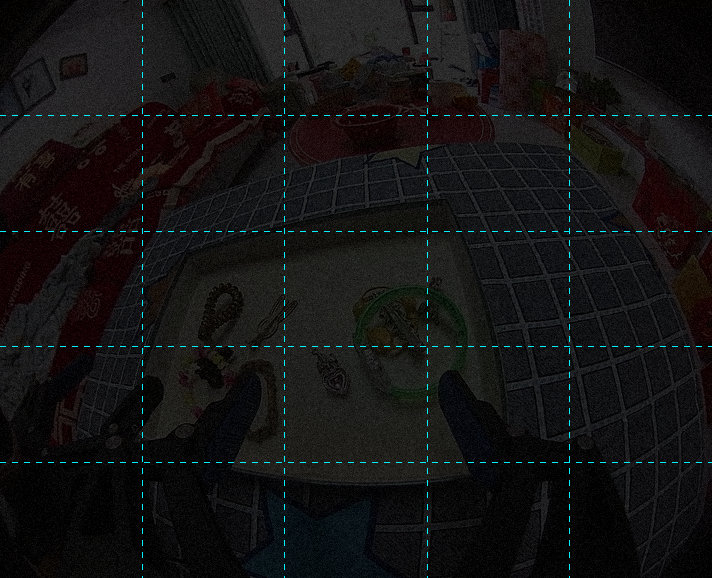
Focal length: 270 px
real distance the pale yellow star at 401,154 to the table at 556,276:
10.6 inches
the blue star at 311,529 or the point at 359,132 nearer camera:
the blue star at 311,529
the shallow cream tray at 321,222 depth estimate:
9.7 inches
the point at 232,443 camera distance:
3.2 inches
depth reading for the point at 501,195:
10.0 inches
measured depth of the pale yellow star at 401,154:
13.6 inches
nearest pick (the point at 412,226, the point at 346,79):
the point at 412,226
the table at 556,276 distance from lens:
7.3 inches
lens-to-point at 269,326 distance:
9.0 inches
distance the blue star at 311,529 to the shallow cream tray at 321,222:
9.9 inches
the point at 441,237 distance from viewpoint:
9.3 inches
